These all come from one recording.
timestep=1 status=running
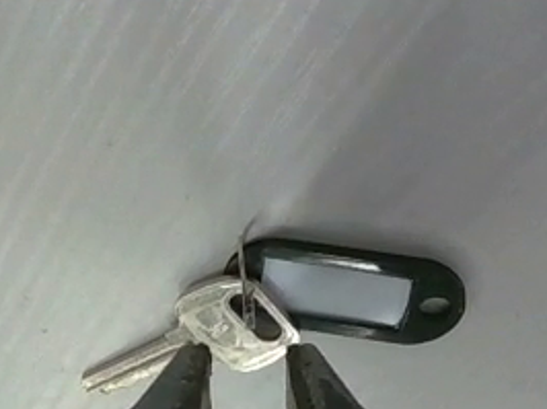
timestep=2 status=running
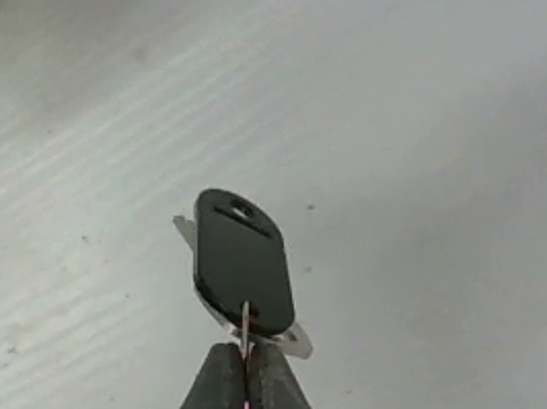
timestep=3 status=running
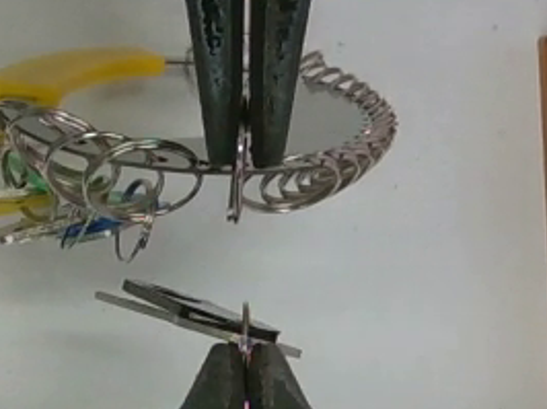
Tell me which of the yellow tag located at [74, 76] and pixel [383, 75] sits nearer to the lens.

the yellow tag located at [74, 76]

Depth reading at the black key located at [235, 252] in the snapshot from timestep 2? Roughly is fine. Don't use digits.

six inches

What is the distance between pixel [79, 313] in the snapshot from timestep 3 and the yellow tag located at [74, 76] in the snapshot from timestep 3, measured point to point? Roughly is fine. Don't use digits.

three inches

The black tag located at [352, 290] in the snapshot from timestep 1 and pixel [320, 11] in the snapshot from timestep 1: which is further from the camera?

the black tag located at [352, 290] in the snapshot from timestep 1

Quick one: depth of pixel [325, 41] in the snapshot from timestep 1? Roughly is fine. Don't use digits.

five inches

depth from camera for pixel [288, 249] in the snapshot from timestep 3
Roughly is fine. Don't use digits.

eleven inches

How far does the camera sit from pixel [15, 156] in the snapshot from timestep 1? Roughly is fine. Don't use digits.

six inches

